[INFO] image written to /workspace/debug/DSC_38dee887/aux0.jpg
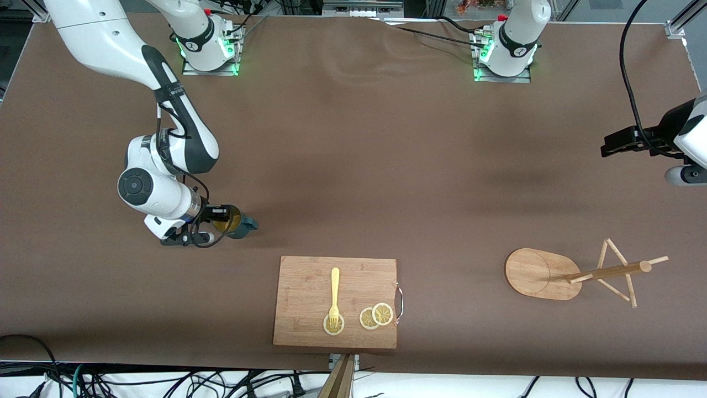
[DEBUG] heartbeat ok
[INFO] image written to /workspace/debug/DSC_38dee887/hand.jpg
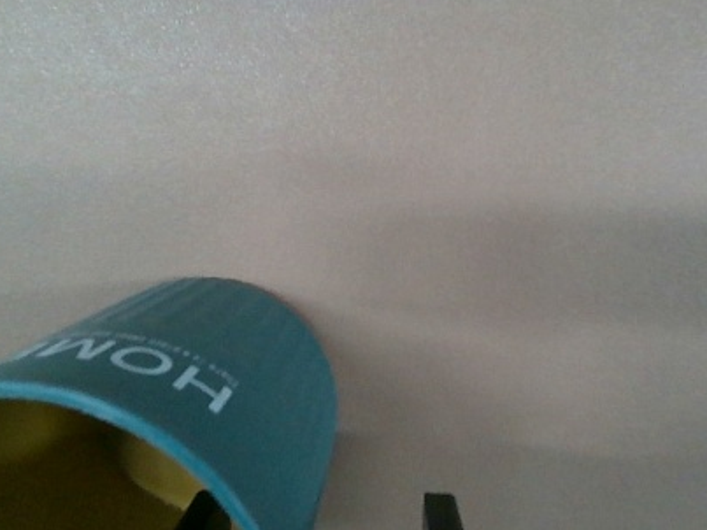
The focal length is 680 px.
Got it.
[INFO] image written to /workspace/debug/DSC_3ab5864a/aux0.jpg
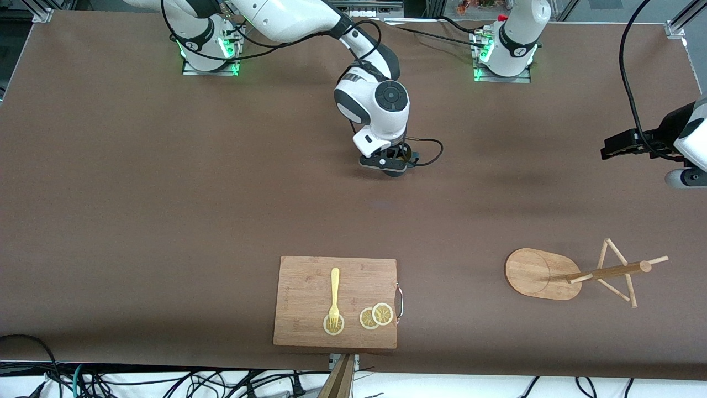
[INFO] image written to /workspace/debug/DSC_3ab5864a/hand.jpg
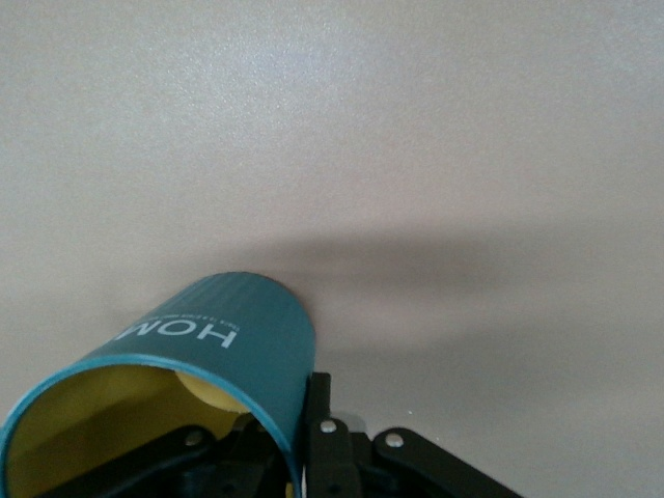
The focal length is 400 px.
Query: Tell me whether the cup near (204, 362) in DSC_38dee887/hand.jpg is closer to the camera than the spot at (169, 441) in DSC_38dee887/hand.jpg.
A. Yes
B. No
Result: B
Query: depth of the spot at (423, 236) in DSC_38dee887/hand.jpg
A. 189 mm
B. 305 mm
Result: A
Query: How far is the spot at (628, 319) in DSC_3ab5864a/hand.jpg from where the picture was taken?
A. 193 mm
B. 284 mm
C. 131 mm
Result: A
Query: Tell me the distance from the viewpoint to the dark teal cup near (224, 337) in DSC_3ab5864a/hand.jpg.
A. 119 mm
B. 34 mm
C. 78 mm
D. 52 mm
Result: A
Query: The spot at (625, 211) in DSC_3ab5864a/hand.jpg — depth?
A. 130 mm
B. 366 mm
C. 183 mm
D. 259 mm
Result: C
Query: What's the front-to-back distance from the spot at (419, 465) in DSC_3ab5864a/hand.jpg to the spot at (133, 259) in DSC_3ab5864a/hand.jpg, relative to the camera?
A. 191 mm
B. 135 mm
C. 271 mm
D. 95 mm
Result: D
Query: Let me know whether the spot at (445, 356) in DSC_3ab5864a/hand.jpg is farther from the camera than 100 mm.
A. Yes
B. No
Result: A
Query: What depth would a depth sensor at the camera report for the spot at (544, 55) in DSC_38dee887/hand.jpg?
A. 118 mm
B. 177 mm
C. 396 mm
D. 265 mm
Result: B
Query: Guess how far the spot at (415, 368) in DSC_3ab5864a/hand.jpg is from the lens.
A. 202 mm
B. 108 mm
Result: A
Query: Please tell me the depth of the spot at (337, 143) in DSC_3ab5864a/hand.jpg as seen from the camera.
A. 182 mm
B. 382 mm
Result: A
